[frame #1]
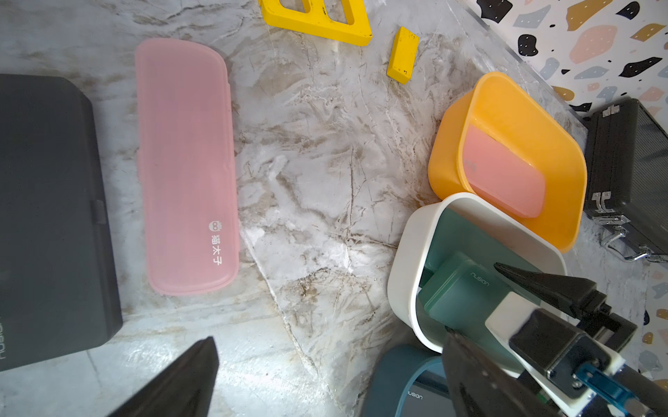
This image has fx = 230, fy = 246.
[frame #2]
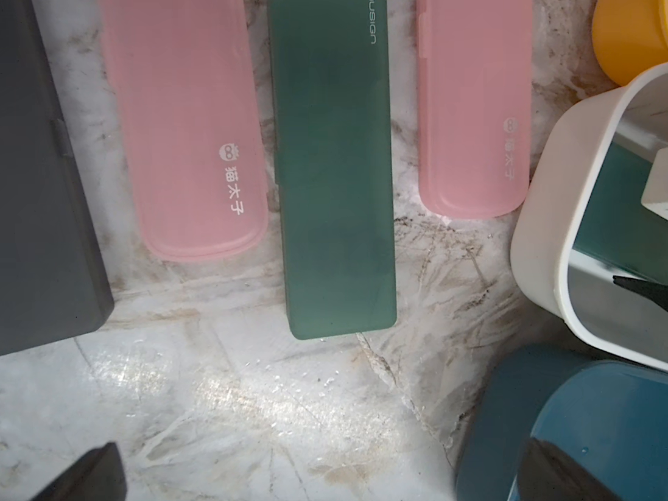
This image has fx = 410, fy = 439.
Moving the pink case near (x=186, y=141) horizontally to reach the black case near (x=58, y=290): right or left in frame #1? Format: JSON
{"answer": "left"}
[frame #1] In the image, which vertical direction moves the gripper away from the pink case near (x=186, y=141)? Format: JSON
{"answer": "down"}
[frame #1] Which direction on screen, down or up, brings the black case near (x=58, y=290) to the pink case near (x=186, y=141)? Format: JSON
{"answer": "up"}
